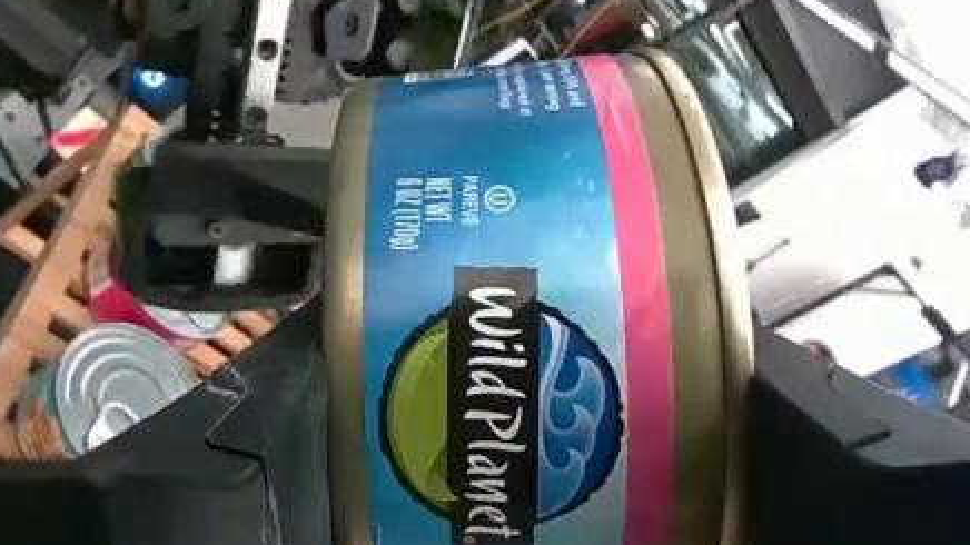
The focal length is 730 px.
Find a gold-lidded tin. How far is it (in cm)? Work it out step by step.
Location: (535, 412)
Endpoints: (328, 326), (748, 320)
Size in pixels = √((748 − 328)² + (326 − 320)²) = 420 px
Physical size ≈ 4.5 cm
Depth = focal length × physical size / size in pixels = 730 × 4.5 / 420 = 7.8 cm
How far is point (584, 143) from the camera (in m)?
0.09
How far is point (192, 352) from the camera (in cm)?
44.8
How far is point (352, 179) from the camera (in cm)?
8.6
